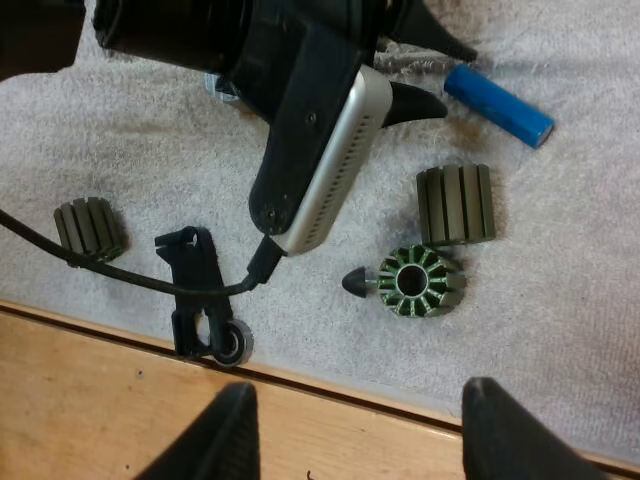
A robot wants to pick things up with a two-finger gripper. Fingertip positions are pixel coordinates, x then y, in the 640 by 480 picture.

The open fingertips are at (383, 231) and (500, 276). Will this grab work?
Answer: Yes

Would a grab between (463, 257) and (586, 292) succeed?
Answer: No

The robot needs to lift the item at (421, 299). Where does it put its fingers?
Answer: [[400, 227], [511, 263]]

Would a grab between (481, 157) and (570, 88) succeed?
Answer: No

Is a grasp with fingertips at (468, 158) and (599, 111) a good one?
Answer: No

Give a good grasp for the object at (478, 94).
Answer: [[476, 137], [521, 76]]

